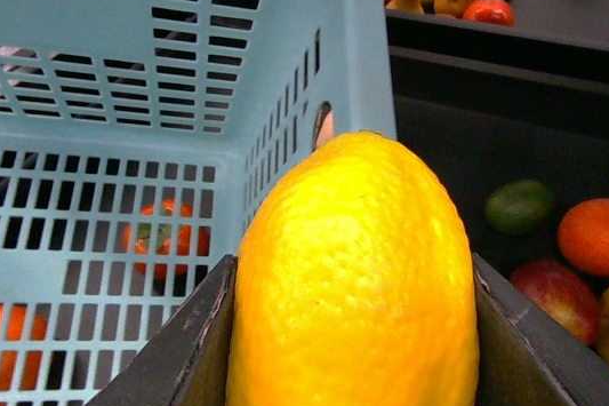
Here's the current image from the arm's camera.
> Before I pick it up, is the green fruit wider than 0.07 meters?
no
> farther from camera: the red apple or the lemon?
the red apple
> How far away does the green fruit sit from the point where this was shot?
0.483 meters
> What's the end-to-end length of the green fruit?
0.076 meters
